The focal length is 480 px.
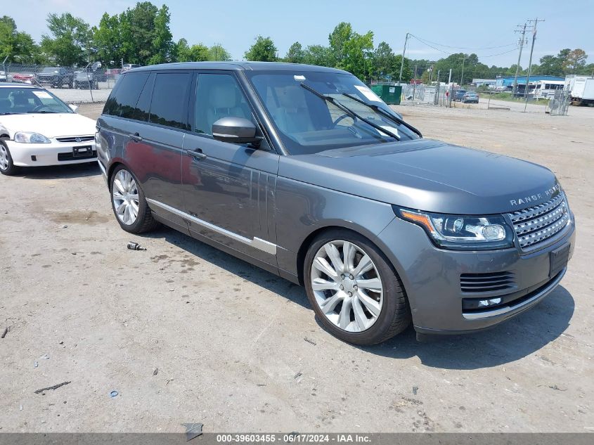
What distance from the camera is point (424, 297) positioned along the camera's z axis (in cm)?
296

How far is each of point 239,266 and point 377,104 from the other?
2.12 meters

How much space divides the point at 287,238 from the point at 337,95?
1551mm

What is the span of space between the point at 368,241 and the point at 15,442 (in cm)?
228

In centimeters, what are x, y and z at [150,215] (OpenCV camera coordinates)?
(-165, -8, 547)

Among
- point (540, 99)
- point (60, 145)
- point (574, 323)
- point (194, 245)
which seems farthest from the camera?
point (540, 99)

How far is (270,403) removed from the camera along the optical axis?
2.88 m

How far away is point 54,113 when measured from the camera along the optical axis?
965 cm

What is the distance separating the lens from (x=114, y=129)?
223 inches

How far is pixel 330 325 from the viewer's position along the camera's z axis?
355 centimetres

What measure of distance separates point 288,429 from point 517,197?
2.01 metres

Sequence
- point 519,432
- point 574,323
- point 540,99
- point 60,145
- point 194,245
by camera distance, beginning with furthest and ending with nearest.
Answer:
1. point 540,99
2. point 60,145
3. point 194,245
4. point 574,323
5. point 519,432

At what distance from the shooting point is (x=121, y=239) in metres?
5.69

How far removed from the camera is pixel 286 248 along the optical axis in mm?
3701

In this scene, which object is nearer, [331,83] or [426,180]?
[426,180]

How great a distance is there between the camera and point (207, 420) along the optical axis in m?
2.72

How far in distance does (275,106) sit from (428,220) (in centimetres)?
173

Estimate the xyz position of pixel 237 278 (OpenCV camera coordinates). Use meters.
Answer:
(-0.57, 0.54, 4.64)

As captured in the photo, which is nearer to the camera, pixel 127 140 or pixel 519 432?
pixel 519 432

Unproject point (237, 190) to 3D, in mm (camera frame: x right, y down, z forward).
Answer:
(-485, -260, 3979)

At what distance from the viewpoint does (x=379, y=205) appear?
3.05 meters

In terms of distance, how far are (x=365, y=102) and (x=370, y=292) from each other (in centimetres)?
210

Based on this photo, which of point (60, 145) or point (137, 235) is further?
point (60, 145)
